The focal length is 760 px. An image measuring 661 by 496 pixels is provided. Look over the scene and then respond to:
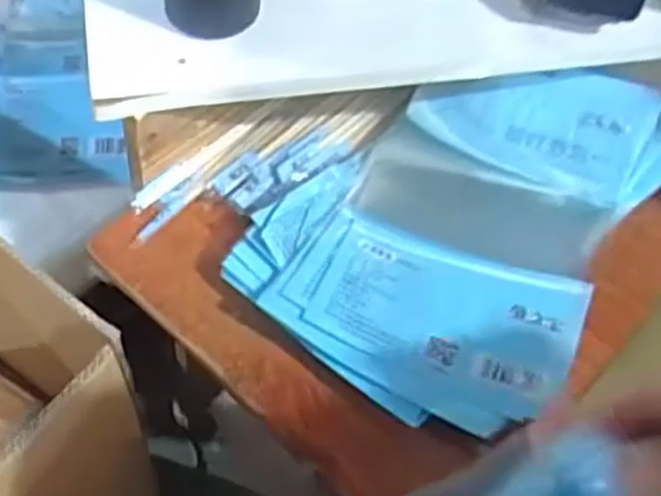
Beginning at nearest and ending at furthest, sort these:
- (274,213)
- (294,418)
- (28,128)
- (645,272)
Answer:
(294,418) → (274,213) → (645,272) → (28,128)

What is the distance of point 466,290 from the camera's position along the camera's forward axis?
65.0 cm

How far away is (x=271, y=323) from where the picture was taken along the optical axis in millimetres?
626

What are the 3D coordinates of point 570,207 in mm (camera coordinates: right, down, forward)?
(197, -33, 700)

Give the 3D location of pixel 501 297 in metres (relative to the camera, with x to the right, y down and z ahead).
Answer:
(0.131, 0.042, 0.647)

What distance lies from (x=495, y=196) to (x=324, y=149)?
157 millimetres

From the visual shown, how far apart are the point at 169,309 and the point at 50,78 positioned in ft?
1.400

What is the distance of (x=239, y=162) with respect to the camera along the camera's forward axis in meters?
0.703

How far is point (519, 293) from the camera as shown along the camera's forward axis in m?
0.650

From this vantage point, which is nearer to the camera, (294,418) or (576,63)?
(294,418)

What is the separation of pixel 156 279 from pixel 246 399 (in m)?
0.134

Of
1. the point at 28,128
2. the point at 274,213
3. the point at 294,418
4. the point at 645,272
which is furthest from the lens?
the point at 28,128

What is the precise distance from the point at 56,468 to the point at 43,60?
60.4cm

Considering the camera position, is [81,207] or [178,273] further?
[81,207]

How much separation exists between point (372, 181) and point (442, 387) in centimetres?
20.0

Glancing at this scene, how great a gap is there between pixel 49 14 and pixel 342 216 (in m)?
0.557

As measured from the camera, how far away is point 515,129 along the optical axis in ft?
2.415

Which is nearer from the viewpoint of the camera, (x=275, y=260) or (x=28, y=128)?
(x=275, y=260)

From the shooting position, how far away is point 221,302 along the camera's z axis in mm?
634

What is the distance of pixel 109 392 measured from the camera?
50.8 centimetres

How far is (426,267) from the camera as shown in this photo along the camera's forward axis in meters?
0.657

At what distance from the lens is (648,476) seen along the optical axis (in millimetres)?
244

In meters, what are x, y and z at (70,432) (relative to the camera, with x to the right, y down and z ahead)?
(-0.176, 0.125, 0.484)
